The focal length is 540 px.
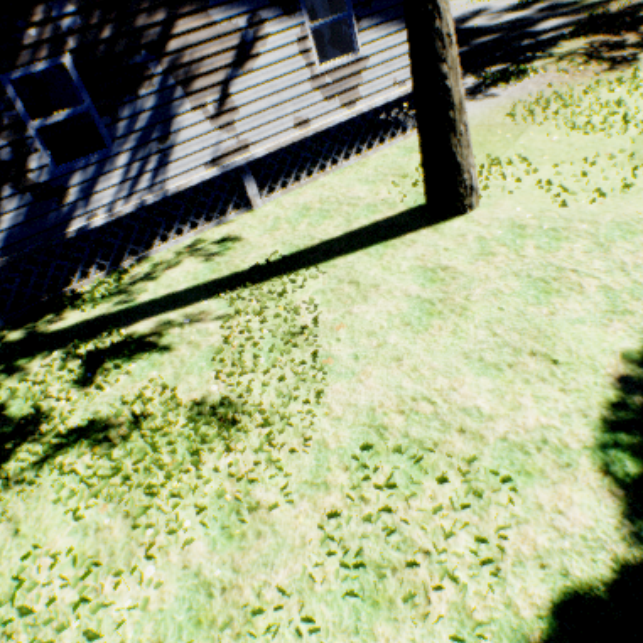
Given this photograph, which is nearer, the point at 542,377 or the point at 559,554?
the point at 559,554

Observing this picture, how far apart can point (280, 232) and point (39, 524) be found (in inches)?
225

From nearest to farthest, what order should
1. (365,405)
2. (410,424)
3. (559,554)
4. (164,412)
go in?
(559,554) → (410,424) → (365,405) → (164,412)

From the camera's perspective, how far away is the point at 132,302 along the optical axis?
8875mm

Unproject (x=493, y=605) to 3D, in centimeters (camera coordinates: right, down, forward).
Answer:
(121, 197, 388)

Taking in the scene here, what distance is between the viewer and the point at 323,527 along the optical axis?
4.68 m

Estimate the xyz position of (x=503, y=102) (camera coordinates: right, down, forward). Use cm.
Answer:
(418, -504, 1192)

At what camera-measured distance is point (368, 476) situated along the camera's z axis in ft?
16.3

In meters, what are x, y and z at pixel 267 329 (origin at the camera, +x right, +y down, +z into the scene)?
(-0.70, 0.09, 7.17)

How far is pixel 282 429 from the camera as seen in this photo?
569 centimetres

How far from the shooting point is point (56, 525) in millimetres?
5571

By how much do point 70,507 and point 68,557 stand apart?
0.62m

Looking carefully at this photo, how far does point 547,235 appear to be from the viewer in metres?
7.26

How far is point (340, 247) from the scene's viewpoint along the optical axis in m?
8.54

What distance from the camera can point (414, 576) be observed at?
419 cm

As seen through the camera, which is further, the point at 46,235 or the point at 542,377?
the point at 46,235

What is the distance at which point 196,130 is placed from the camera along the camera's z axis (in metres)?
9.47

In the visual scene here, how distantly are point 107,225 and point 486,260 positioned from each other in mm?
6537

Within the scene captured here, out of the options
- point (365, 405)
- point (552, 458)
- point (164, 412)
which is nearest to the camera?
point (552, 458)

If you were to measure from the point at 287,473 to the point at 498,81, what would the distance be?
11908 millimetres

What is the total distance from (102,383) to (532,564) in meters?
5.53

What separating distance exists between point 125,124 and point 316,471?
22.3 ft
